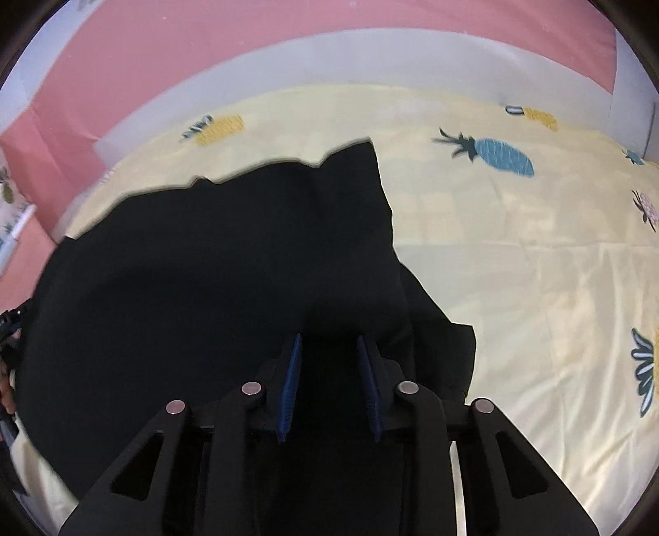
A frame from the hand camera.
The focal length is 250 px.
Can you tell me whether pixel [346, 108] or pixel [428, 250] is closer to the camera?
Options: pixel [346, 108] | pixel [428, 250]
pixel [428, 250]
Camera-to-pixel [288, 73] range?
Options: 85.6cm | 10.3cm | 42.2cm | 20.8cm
42.2cm
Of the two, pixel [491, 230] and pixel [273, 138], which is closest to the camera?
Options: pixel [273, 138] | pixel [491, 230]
pixel [491, 230]
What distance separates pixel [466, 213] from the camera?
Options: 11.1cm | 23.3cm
23.3cm
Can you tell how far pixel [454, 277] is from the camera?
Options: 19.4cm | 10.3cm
19.4cm
